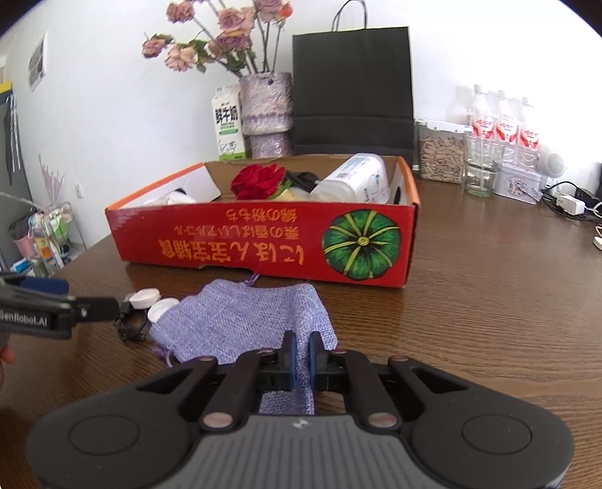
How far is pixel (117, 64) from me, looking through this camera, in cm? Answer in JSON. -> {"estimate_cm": 68.5}
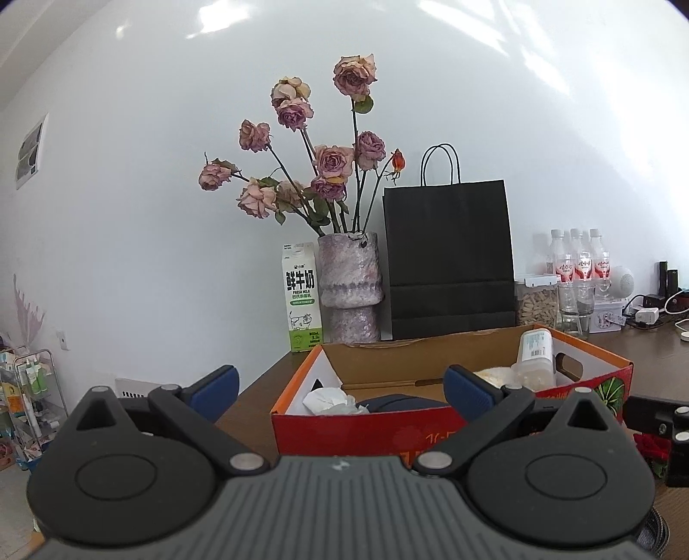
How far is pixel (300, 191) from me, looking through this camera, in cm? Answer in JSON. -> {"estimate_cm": 66.9}
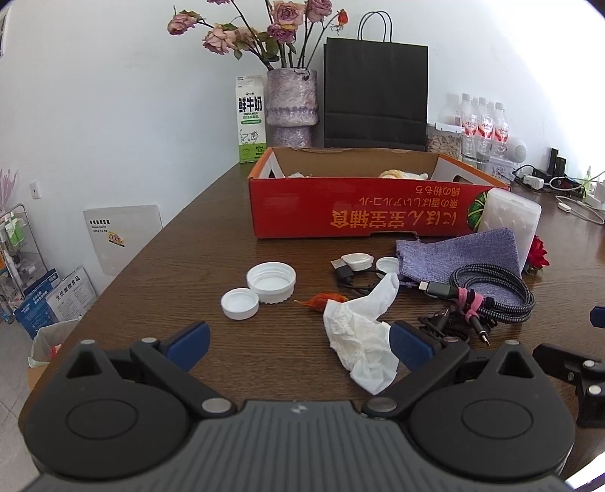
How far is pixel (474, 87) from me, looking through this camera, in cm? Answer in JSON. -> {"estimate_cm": 61.7}
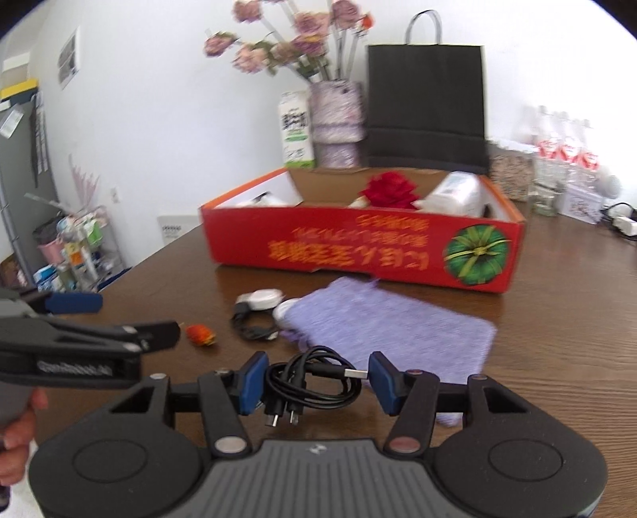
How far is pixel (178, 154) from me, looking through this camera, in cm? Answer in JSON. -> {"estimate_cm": 96.3}
